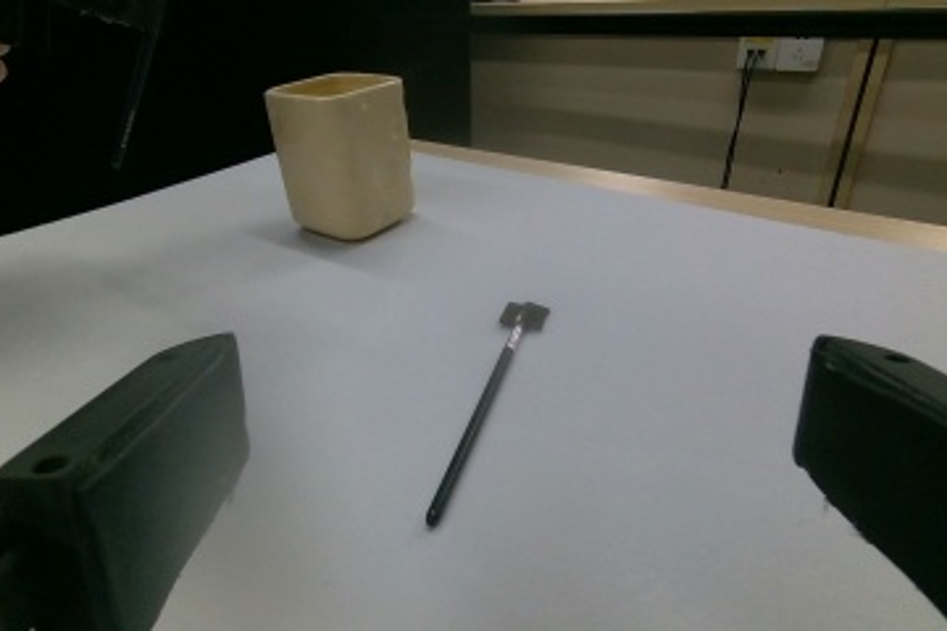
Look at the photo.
Give me the width of the cup, please. Report lengths in inches. Just the number.
Answer:
3.9
Of the two, the cup and the thin brush, which one is farther back?
Answer:
cup
In the actual world, the thin brush at x=482, y=408 is how far from the cup at x=340, y=156 in inches? Just the number.
Answer:
8.9
